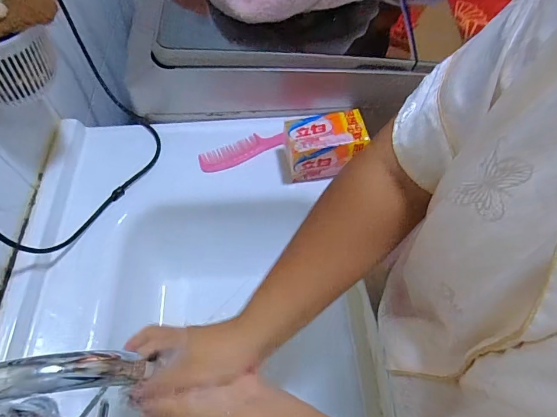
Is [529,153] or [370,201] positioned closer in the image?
[529,153]

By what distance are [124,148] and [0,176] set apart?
17.8 centimetres

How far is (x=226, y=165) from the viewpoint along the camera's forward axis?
615 millimetres

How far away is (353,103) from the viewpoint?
650 mm

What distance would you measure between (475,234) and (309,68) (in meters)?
0.428

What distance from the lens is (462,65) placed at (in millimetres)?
257

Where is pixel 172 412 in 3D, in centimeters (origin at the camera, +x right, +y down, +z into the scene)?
(-8.7, 16.8, 31.4)

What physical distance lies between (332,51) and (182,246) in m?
0.449

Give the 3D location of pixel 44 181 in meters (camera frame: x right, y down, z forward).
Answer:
(-0.351, -0.040, 0.567)

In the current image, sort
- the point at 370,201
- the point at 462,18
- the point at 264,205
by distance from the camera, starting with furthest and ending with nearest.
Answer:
the point at 462,18
the point at 264,205
the point at 370,201

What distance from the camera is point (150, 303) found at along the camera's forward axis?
1.919 feet

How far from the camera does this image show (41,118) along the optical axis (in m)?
0.590

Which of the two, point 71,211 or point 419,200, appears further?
point 71,211

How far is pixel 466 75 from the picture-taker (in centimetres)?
25.4

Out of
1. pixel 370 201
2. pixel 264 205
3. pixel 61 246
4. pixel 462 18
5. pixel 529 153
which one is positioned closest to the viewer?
pixel 529 153

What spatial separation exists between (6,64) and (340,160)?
42.5 cm

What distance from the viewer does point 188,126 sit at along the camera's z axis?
0.657 meters

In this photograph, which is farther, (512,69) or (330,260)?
(330,260)

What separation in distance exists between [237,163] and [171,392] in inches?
14.68

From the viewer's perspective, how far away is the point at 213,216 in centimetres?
59.6

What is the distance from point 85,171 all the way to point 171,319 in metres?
0.266

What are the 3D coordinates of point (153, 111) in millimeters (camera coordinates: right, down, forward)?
(-211, -164, 642)

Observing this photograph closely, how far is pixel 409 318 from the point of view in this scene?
1.117 feet
